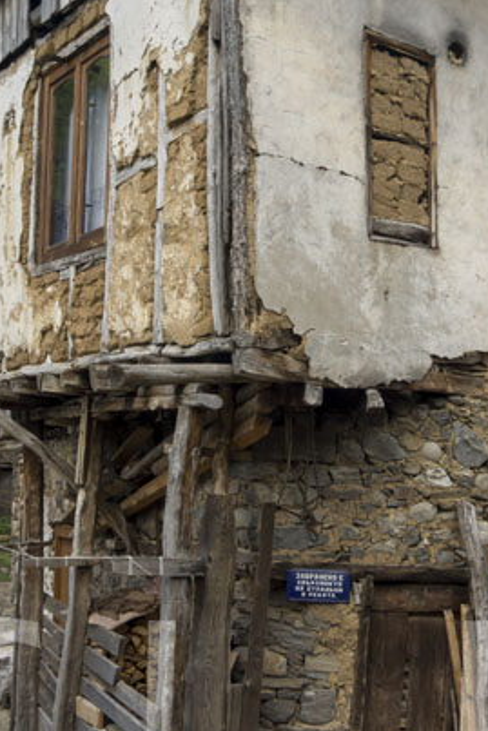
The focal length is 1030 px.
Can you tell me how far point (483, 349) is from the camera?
7194 mm

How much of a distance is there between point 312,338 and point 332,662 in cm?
217

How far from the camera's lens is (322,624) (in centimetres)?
673

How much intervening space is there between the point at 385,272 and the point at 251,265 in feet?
3.58

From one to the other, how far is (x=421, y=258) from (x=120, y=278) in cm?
208

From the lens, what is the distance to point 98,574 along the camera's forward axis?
8.33 m

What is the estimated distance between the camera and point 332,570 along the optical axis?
6.70 metres

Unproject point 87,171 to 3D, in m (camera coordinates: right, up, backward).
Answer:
(-1.21, 1.51, -8.03)

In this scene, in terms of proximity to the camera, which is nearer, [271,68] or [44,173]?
[271,68]

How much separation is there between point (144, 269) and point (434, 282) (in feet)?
6.46

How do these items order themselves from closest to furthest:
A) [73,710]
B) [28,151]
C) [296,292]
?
[296,292] → [73,710] → [28,151]

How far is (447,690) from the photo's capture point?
7.05 meters

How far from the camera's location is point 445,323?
701 cm

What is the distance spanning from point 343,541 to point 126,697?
1732mm

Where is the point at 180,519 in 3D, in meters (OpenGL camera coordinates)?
(-0.38, -0.93, -6.24)

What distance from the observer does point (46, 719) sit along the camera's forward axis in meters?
8.17

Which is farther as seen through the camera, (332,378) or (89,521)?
(89,521)

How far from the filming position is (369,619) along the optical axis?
6.85 m

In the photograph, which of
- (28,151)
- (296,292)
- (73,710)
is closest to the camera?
(296,292)

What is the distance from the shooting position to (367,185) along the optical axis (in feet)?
21.9

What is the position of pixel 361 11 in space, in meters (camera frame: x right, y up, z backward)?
(0.78, 2.34, -6.79)

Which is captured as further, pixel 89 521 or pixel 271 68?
pixel 89 521

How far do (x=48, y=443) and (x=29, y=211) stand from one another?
6.94 feet
